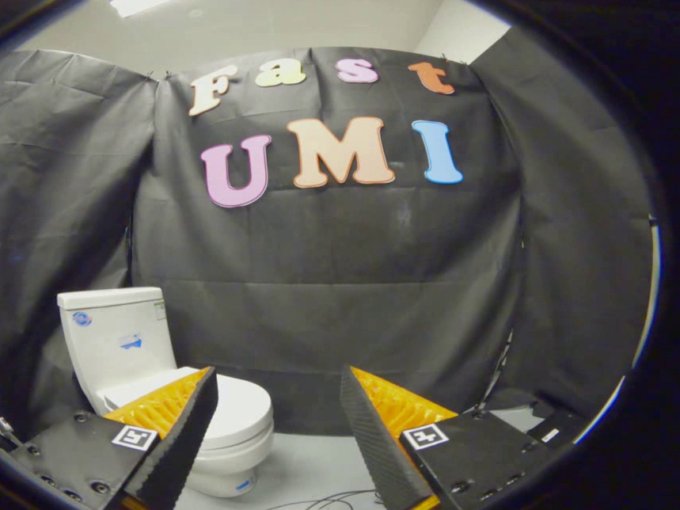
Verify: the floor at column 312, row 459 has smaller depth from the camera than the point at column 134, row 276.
Yes
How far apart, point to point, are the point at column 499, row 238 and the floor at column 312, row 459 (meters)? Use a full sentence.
The 3D distance between the point at column 499, row 238 and the floor at column 312, row 459 comes to 1.091 meters.
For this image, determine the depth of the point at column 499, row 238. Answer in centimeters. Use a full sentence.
In this image, the depth of the point at column 499, row 238 is roughly 82.1 centimeters.
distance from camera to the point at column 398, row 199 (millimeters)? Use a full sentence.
In camera coordinates, the point at column 398, row 199 has a depth of 833 millimeters.
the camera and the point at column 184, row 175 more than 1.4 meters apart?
No
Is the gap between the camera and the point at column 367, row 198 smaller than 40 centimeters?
No
